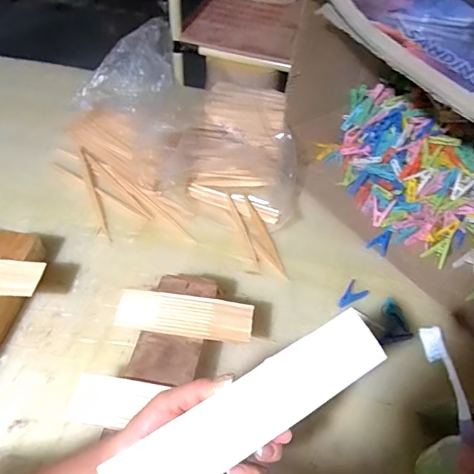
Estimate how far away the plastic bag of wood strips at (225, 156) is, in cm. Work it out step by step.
Endpoints: (271, 90), (271, 231)
Actual span: about 26.2 cm
Span in the image = 231 - 90 = 141 px
Focal length: about 440 px
Distance from the camera = focal length * actual span / span in the image = 440 * 26.2 / 141 = 81.8 cm
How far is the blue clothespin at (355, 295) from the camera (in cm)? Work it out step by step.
Endpoints: (355, 282), (337, 304)
Actual span: about 4.4 cm
Span in the image = sqrt((355 - 337)^2 + (304 - 282)^2) = 28 px
Distance from the camera = focal length * actual span / span in the image = 440 * 4.4 / 28 = 69.1 cm
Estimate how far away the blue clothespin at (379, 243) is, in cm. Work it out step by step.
Endpoints: (391, 230), (378, 252)
Actual span: about 4.4 cm
Span in the image = sqrt((391 - 378)^2 + (252 - 230)^2) = 26 px
Distance from the camera = focal length * actual span / span in the image = 440 * 4.4 / 26 = 74.5 cm
